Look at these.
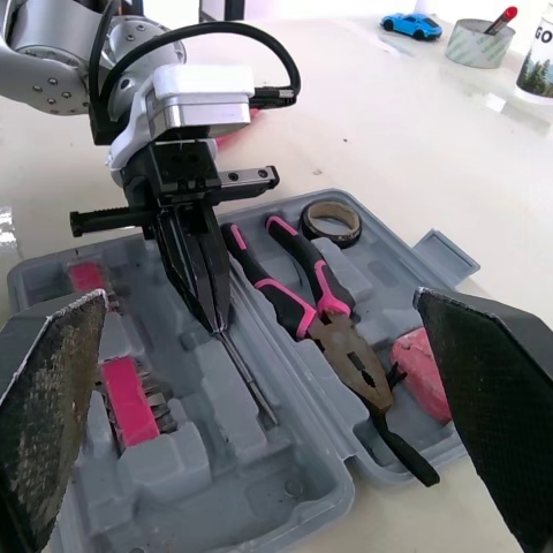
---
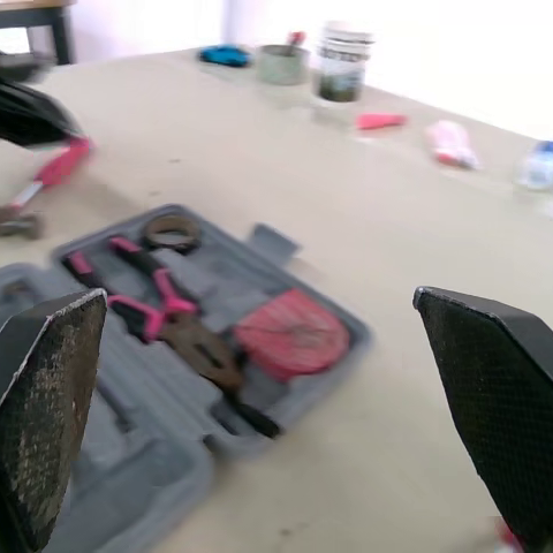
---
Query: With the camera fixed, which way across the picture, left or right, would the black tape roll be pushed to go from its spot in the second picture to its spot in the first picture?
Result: right
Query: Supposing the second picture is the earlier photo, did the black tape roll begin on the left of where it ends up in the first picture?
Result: yes
